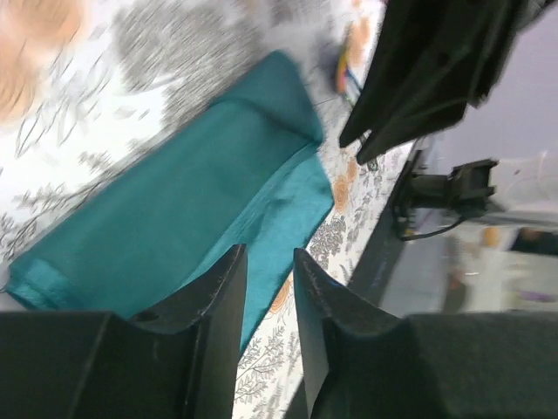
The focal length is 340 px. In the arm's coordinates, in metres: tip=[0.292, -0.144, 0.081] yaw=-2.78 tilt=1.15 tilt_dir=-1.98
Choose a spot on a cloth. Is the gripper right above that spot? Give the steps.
Cloth: pixel (239, 178)
Where the gripper would land: (162, 233)
Offset right in the picture ≈ 0.068 m
Offset up in the picture ≈ 0.027 m
Picture right, in the arm's axes = (cos(yaw), sin(yaw)) = (cos(-2.78), sin(-2.78)) = (-0.935, -0.354)
Picture up, in the arm's axes = (-sin(yaw), cos(yaw)) = (0.354, -0.935)
Move = offset right × picture right + offset up × picture up = 0.068 × (-0.935, -0.354) + 0.027 × (0.354, -0.935) = (-0.054, -0.049) m
Goal = tip + move = (0.292, -0.144) + (-0.054, -0.049) = (0.238, -0.193) m
Length of the move = √((-0.054)² + (-0.049)²) = 0.073 m
Lined up (within 0.02 m)? 0.073 ≥ 0.02, so no
